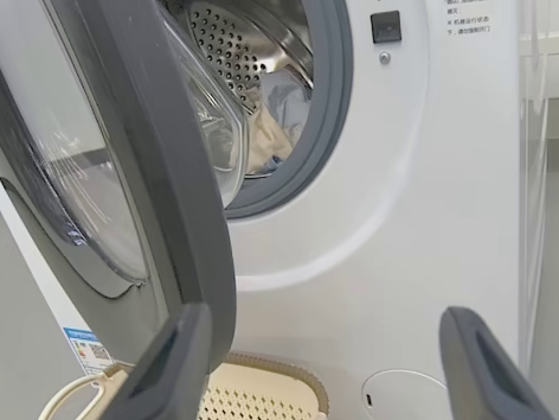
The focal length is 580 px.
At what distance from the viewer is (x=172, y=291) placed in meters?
0.265

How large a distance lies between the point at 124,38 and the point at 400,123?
0.274 m

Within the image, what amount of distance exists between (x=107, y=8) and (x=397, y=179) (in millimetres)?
300

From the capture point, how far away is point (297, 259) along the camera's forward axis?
0.551m

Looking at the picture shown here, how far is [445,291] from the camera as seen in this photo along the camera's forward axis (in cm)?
48.3

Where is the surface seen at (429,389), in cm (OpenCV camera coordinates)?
(14.1, 17.0, 54.2)

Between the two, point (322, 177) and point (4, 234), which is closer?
point (322, 177)

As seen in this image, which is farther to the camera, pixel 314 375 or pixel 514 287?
pixel 314 375

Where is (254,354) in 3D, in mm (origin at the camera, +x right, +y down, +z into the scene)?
(-27, 154, 622)

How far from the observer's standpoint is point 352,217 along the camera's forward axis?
504 mm

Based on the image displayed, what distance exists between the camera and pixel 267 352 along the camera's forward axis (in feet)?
2.005

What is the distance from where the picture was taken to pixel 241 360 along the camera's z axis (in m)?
0.613

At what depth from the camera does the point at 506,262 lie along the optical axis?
44.6 centimetres

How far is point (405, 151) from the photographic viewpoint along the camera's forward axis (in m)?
0.452

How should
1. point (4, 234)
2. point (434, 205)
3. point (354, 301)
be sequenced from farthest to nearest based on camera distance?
point (4, 234) > point (354, 301) > point (434, 205)

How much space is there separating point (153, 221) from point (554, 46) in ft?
3.229
